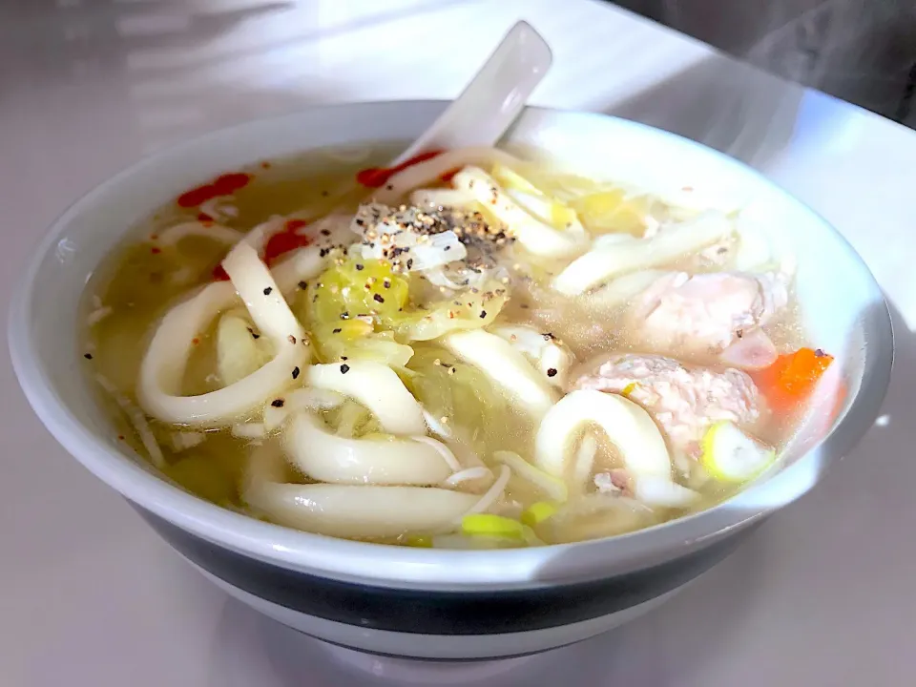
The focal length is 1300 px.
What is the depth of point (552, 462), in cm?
29.7
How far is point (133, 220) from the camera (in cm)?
34.0
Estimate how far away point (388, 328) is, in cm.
32.8
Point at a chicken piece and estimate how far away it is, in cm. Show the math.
Location: (678, 394)
Endpoints: (579, 377), (759, 415)
Apparent size = √((759 - 579)² + (415 - 377)²) = 184 px
Physical size ≈ 4.4 cm
Distance = focal length × physical size / apparent size = 1300 × 4.4 / 184 = 31.1 cm
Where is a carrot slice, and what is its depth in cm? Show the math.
Location: (792, 377)
Endpoints: (766, 396), (826, 353)
Apparent size = √((826 - 766)² + (396 - 353)²) = 74 px
Physical size ≈ 1.8 cm
Distance = focal length × physical size / apparent size = 1300 × 1.8 / 74 = 31.6 cm
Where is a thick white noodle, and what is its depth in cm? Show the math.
Location: (360, 509)
Endpoints: (247, 501), (472, 507)
Apparent size = √((472 - 247)² + (507 - 501)²) = 225 px
Physical size ≈ 4.8 cm
Distance = focal length × physical size / apparent size = 1300 × 4.8 / 225 = 27.7 cm
